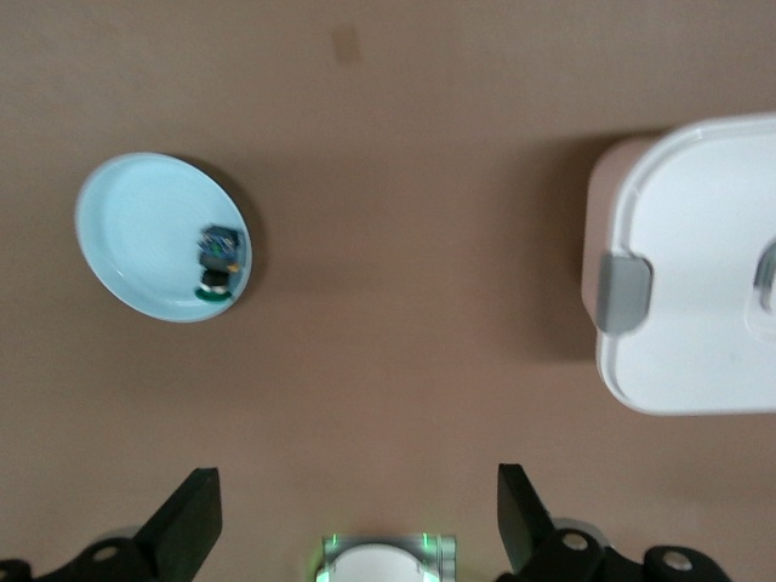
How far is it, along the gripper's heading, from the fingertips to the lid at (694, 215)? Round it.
Approximately 17 centimeters

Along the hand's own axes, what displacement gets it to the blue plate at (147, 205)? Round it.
Left 25 centimeters, then up 13 centimeters, then forward 35 centimeters

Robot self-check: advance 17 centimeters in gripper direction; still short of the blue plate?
Yes

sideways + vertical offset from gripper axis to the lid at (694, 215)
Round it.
Right 22 centimeters, then up 10 centimeters

